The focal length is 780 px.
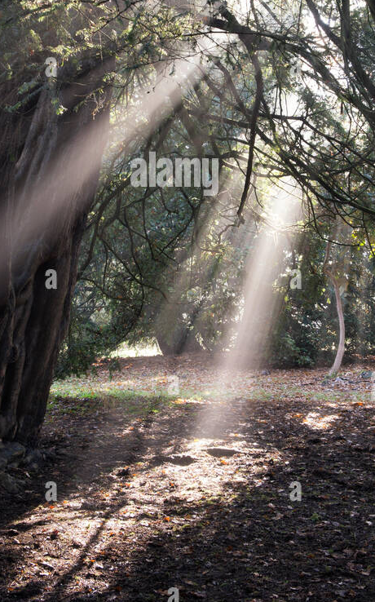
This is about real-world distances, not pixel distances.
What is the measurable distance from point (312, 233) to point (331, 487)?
99.6 inches

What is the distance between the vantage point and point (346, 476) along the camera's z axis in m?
7.28

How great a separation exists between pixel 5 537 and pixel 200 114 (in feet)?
12.5

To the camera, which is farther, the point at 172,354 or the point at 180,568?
the point at 172,354

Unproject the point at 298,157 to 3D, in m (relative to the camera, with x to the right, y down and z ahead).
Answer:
(0.84, -1.08, 5.85)

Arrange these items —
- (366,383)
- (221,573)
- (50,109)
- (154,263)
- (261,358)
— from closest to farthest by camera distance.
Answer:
(221,573) → (50,109) → (154,263) → (366,383) → (261,358)

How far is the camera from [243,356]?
17.2 meters

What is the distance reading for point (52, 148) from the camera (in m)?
6.22

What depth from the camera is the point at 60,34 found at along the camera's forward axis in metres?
4.09

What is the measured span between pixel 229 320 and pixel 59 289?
10641mm

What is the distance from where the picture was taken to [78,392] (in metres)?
12.8

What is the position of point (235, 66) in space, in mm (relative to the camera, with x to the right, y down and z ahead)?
(347, -1696, 5521)

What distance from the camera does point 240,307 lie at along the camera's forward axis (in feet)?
55.9

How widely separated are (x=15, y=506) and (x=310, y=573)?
219cm

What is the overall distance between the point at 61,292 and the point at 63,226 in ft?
1.91

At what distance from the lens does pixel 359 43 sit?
6.67 m

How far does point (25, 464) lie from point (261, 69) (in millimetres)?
3718

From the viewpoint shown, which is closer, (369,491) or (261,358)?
(369,491)

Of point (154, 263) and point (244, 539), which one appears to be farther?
point (154, 263)

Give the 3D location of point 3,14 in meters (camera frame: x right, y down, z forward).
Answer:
(-1.03, -1.59, 4.20)

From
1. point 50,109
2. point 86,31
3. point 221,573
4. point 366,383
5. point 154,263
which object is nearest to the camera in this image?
point 86,31

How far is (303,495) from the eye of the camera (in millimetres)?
6649

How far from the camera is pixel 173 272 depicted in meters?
9.84
